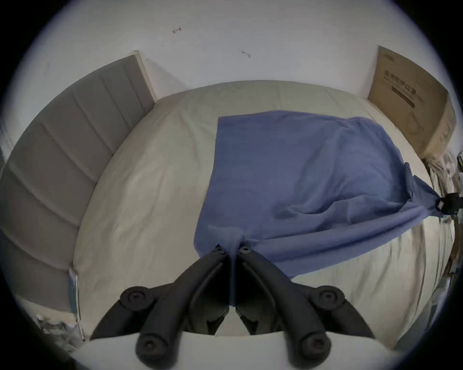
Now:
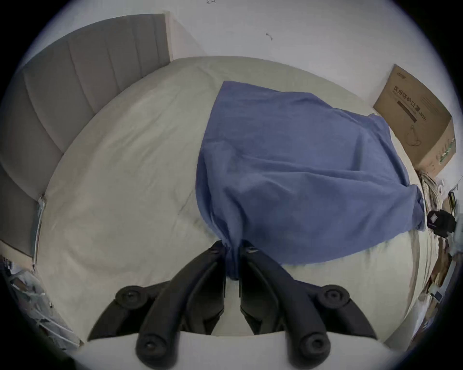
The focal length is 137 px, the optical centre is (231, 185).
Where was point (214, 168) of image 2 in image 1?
hidden
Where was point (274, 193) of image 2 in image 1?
hidden
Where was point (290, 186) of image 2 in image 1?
hidden
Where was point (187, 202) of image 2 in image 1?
hidden
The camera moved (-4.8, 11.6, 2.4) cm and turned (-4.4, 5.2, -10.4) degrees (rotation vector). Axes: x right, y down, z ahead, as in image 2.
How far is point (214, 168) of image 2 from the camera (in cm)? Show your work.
Match in image 1: hidden, so can't triangulate
Depth: about 16.9 cm
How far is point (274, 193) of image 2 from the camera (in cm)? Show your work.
Match in image 1: hidden, so can't triangulate
Depth: about 15.4 cm
